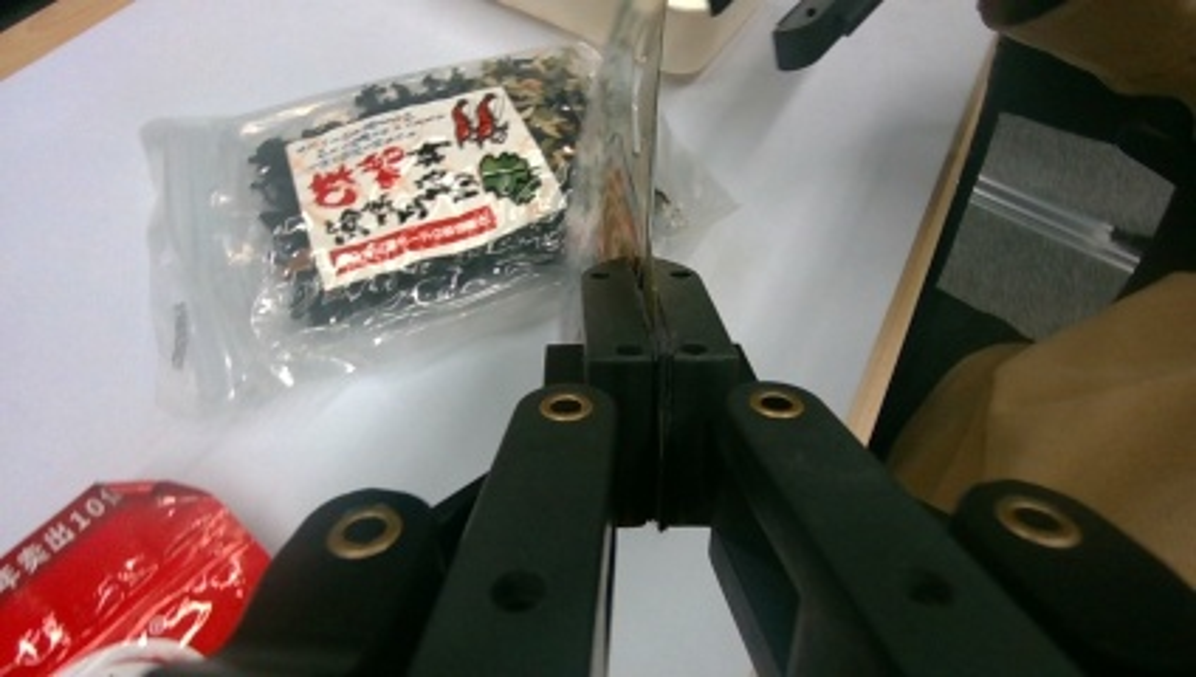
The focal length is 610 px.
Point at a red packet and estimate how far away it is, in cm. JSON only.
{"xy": [111, 557], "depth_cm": 21.3}
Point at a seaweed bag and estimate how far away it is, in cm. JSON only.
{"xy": [396, 198], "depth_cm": 29.9}
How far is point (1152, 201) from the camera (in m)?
1.275
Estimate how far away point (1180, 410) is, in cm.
23.0
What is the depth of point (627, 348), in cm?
9.3
